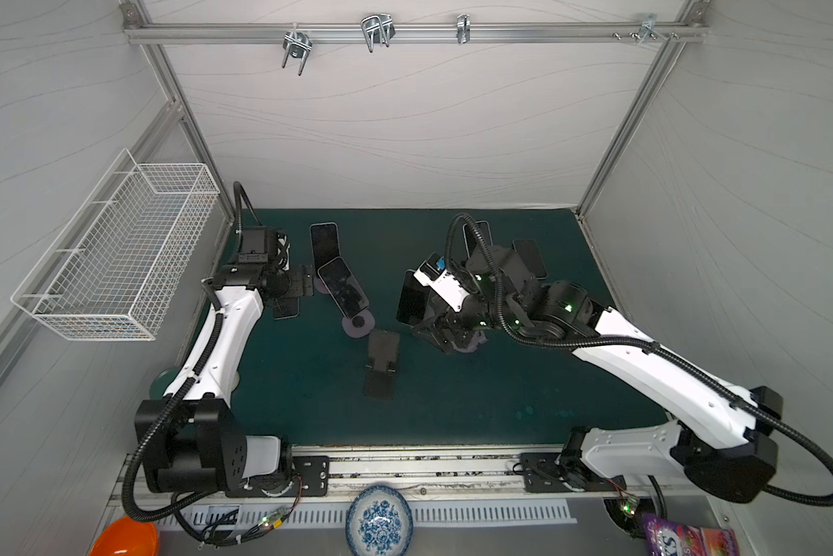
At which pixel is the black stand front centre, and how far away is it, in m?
(381, 386), 0.871 m
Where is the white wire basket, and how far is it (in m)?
(112, 272), 0.692 m
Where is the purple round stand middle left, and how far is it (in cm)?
(362, 325), 97.5 cm
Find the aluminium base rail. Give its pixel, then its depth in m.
(595, 470), 0.629 m
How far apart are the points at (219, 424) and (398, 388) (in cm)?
53.4
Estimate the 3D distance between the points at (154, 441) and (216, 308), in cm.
17.4
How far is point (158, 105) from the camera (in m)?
0.894
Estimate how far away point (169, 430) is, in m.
0.425
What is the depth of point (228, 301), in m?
0.532
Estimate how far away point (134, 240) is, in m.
0.739
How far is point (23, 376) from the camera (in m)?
0.594
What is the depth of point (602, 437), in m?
0.632
